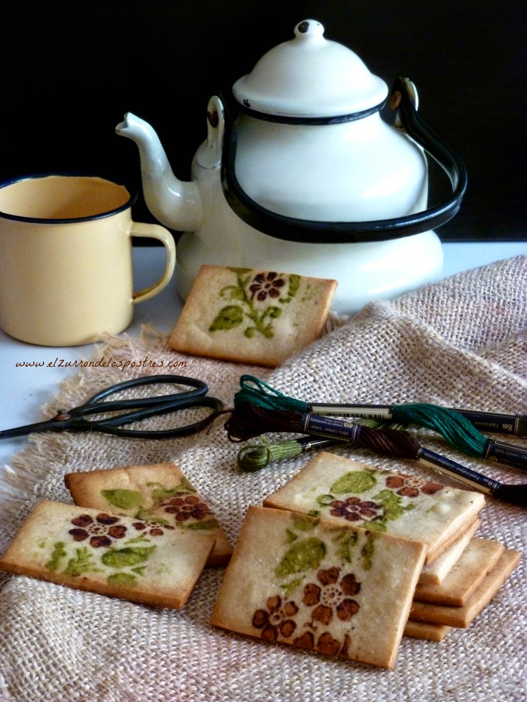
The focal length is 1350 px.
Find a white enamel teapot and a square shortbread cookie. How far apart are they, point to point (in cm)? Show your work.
White enamel teapot: pixel (307, 177), depth ≈ 82.7 cm
Square shortbread cookie: pixel (379, 502), depth ≈ 65.6 cm
Offset in the image plane ≈ 18.2 cm
Depth offset = 82.7 − 65.6 = 17.1 cm
Distance = √(offset in the image plane² + depth offset²) = √(18.2² + 17.1²) = 25.0 cm
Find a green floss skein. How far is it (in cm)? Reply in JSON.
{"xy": [400, 415], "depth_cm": 73.9}
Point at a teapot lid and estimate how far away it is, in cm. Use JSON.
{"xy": [310, 79], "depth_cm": 82.5}
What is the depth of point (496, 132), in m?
0.986
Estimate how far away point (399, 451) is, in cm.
71.9
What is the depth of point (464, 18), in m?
0.937
